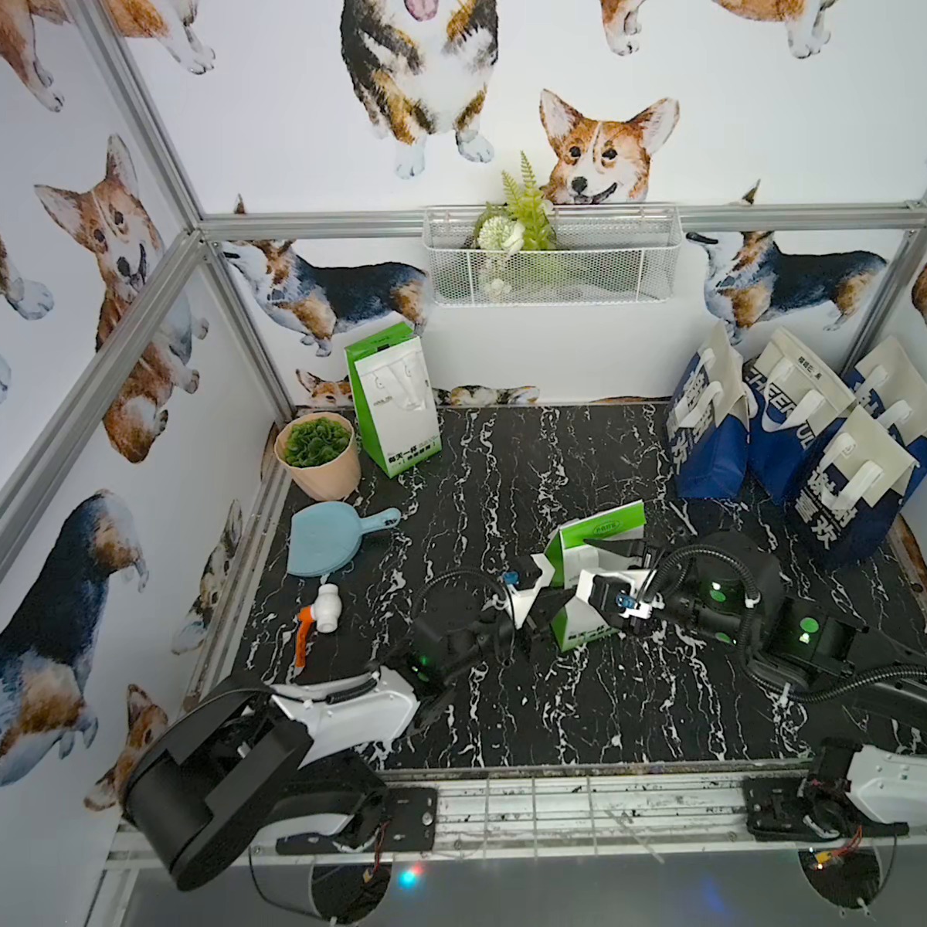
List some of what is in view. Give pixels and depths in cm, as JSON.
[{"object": "green white takeout bag", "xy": [391, 384], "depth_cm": 97.0}, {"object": "small white orange bottle", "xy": [326, 612], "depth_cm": 91.0}, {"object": "terracotta pot with plant", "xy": [319, 449], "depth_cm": 103.6}]
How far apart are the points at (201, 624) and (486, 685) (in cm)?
49.3
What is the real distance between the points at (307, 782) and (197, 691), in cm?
47.6
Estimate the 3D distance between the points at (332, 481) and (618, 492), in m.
0.521
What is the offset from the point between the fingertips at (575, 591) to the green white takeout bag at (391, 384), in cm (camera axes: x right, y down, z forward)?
-29.9, -30.5, 18.3
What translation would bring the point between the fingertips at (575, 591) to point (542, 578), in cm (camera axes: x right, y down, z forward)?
-4.6, -3.9, -10.2
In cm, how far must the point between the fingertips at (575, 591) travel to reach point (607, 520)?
11.9
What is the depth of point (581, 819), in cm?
75.9
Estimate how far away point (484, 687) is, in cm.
86.6
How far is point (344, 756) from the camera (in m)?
0.671
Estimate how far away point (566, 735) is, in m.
0.820
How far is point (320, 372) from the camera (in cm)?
118.5
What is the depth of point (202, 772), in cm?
44.8
